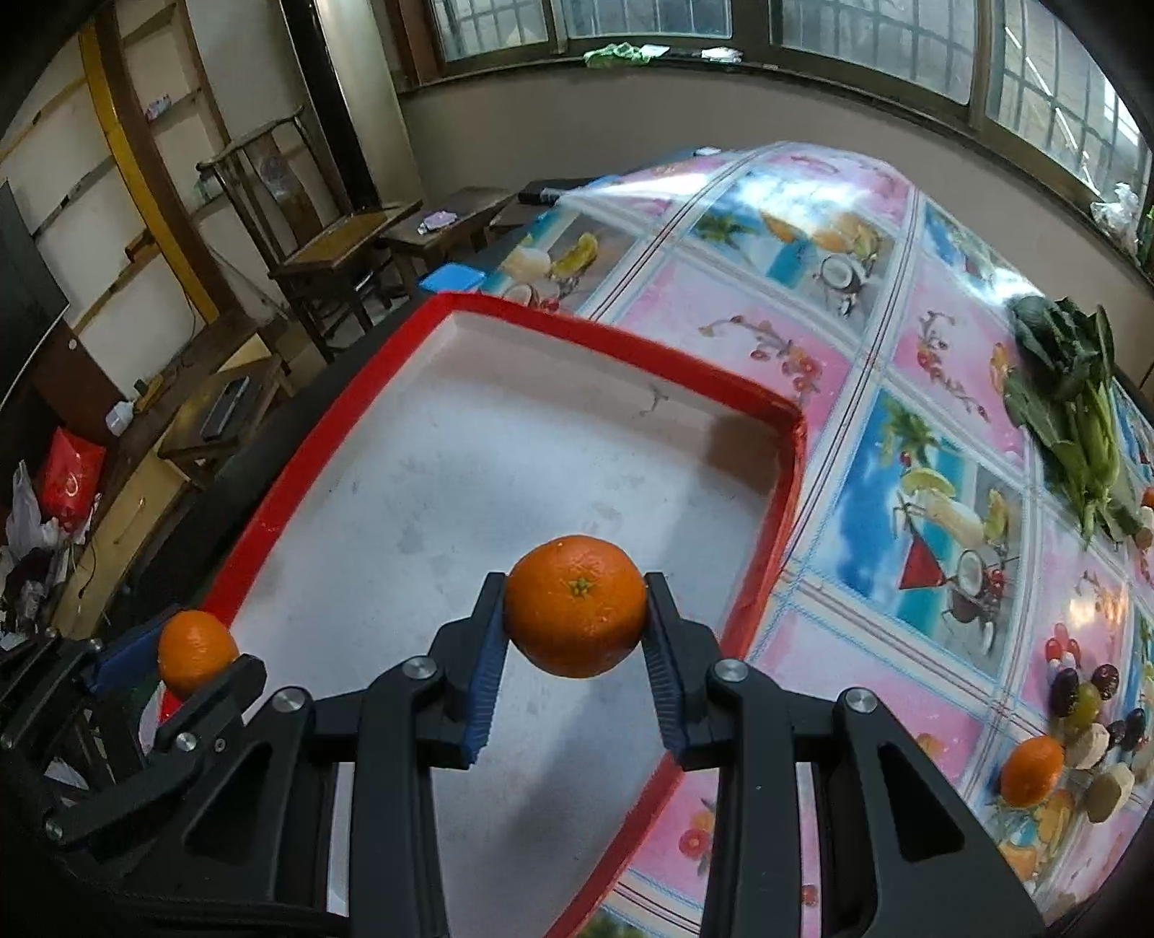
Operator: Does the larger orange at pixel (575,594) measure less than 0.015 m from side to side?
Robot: No
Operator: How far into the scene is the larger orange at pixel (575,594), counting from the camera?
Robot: 0.09 m
